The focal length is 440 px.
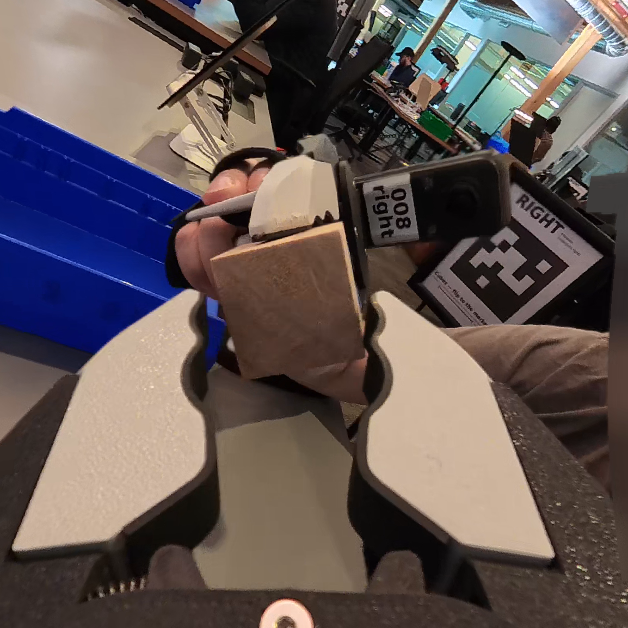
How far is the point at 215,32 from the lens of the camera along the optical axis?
5.486 ft

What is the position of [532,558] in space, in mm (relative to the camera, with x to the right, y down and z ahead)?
(30, 34, 62)

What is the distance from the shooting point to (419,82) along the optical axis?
4.67 meters

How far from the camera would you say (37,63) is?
0.84 meters

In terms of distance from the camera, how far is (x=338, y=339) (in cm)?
12.8

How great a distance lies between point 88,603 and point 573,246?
881mm

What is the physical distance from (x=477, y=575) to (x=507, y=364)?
411 mm

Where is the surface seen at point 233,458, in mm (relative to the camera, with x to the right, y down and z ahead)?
(-77, 137, 408)

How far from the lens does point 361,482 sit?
73 millimetres

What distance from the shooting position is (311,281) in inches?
4.83

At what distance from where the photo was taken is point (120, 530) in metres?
0.06

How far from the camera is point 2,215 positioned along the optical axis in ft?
1.50

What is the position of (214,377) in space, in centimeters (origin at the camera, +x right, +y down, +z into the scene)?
(-11.0, 6.9, 47.1)

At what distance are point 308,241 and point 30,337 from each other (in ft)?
1.18

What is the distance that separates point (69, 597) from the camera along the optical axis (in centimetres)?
5.3

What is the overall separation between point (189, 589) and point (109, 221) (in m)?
0.54
